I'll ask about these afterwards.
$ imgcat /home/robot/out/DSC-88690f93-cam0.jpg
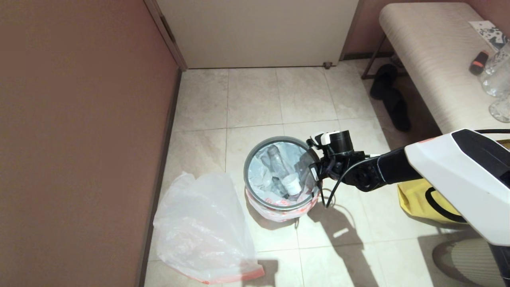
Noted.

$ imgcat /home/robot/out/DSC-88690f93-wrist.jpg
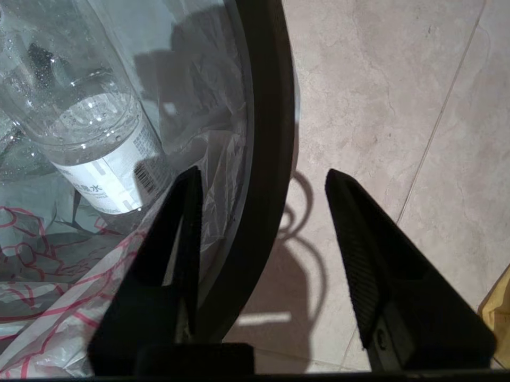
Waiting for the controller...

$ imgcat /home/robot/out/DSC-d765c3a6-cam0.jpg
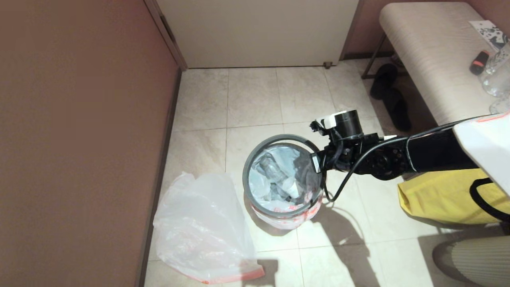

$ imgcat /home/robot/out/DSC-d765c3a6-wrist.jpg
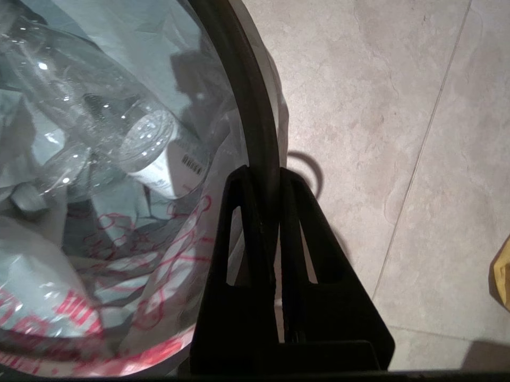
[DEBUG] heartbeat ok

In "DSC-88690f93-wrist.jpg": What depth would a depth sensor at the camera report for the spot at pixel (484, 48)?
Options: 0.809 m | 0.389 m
0.389 m
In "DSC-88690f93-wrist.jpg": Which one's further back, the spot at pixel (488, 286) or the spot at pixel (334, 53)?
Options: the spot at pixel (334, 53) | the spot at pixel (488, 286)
the spot at pixel (488, 286)
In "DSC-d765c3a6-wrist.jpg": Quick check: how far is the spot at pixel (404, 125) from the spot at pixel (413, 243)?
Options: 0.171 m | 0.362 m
0.171 m
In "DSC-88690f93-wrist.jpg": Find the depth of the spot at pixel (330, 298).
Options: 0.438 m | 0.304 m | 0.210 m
0.438 m
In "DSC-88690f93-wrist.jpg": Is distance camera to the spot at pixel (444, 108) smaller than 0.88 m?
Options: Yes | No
Yes
